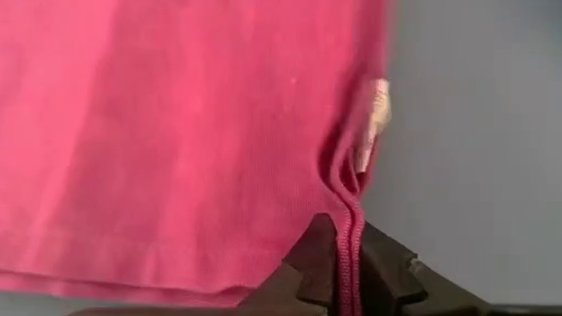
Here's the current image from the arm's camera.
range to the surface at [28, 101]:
12.4 cm
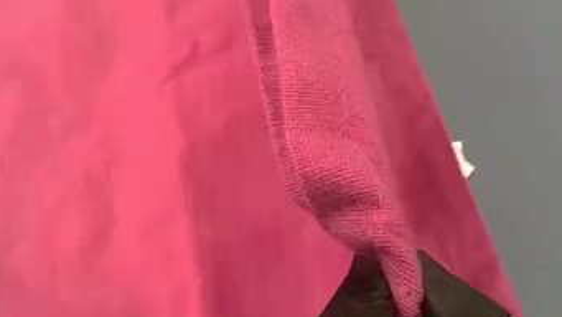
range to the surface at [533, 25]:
21.8 cm
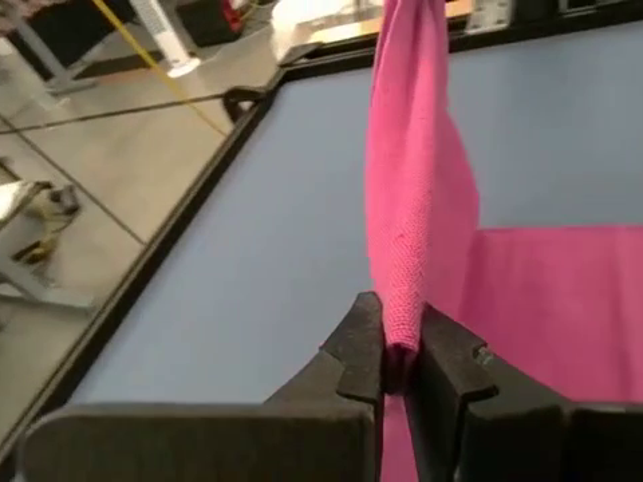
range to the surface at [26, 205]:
289.5 cm
